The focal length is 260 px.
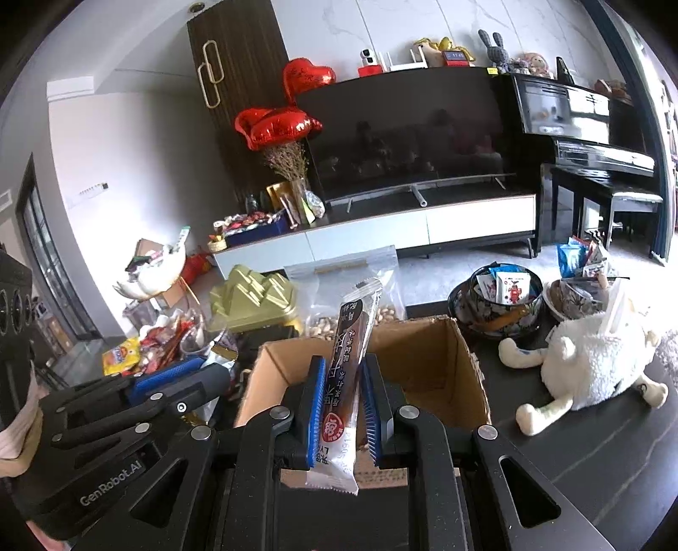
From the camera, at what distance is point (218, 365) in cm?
13.2

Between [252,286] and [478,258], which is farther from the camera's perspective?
[478,258]

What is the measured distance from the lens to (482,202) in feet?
3.795

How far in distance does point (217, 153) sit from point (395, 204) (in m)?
3.144

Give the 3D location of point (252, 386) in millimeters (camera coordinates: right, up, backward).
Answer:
(-102, -107, -269)

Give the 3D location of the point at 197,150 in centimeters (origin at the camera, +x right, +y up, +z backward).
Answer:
(-191.6, 186.0, -268.3)

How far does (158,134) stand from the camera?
77.70 inches

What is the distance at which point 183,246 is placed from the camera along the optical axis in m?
0.491

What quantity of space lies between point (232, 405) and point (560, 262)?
68.8 centimetres

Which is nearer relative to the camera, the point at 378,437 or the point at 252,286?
the point at 378,437

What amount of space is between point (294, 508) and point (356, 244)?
1262mm

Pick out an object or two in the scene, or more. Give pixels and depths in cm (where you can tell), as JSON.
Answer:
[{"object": "white plush toy", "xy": [593, 365]}, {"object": "dark snack bowl", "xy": [500, 301], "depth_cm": 39.0}]

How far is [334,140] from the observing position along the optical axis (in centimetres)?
134.5

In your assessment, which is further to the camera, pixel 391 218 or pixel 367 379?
pixel 391 218

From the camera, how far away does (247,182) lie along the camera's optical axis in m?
1.611

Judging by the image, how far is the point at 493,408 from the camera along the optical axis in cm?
30.6

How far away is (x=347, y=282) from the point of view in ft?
1.525

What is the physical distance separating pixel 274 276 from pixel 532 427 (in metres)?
0.510
